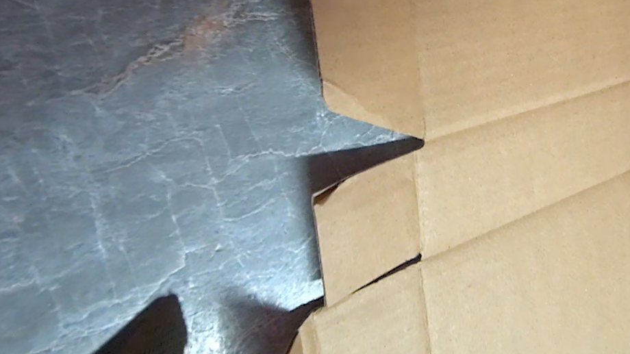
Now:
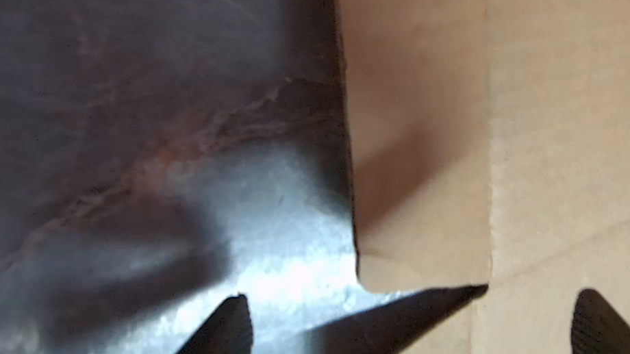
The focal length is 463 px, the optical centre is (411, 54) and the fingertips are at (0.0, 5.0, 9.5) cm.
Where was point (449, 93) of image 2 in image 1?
out of view
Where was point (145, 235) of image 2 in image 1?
[193, 73]
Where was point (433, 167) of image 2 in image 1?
[371, 39]
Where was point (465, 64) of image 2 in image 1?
out of view
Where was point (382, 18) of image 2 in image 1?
out of view
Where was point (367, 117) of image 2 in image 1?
[323, 0]
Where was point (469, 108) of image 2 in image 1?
[396, 7]
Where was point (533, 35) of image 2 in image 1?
out of view
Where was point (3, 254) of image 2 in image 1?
[115, 73]
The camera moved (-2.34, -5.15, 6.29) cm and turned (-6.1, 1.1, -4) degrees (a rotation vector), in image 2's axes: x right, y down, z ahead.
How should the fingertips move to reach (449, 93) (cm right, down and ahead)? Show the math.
Match in image 1: out of view, so can't triangulate
Estimated depth: about 11.7 cm
Right of the camera = (x - centre x) * depth / focal length = (449 - 411) * 11.7 / 463 = 1.0 cm
Down from the camera = (y - centre y) * depth / focal length = (93 - 54) * 11.7 / 463 = 1.0 cm
Offset = (right, down, depth) - fingertips = (1.0, 1.0, 11.7) - (0.0, 5.0, 9.5) = (1.0, -4.0, 2.2) cm
Between the fingers? no
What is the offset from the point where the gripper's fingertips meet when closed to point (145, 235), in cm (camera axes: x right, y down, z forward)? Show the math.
Match in image 1: (193, 73)
Lens distortion: small
With the camera's turn undone = (193, 73) rotated by (6.1, -1.1, 4) degrees = (182, 8)
Parallax in y = 8 - 235 = -227 px
Pixels from centre = 8 - 54 = -46 px
Depth = (focal length * move down - pixels from centre * move ahead) / parallax = (463 * (-5.15) - (-46) * 6.29) / (-227) = (-2384.45 - (-289.34)) / (-227) = -2095.11 / (-227) = 9.2 cm
Right of the camera: about -5.3 cm
Down from the camera: about 3.4 cm
Offset = (right, down, depth) - fingertips = (-5.3, 3.4, 9.2) - (0.0, 5.0, 9.5) = (-5.3, -1.6, -0.3) cm
Between the fingers? no
